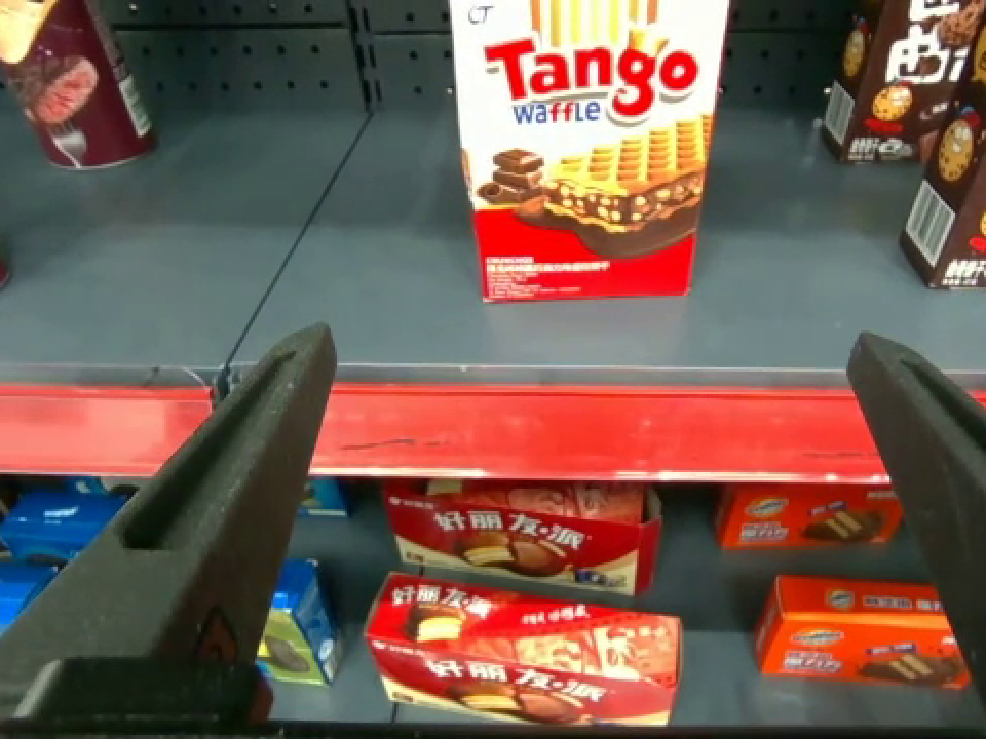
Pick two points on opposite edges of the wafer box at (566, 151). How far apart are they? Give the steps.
Real span ≈ 11.0 cm
Endpoints: (463, 151), (709, 151)
Span in pixels = 709 - 463 = 246 px
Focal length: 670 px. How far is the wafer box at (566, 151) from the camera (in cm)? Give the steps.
Distance from the camera = focal length * real span / span in pixels = 670 * 11.0 / 246 = 30.0 cm
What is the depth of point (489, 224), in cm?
31.0
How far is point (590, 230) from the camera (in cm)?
31.7
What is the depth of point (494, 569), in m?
0.669
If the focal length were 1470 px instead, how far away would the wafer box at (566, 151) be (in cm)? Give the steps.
Distance from the camera = focal length * real span / span in pixels = 1470 * 11.0 / 246 = 65.7 cm
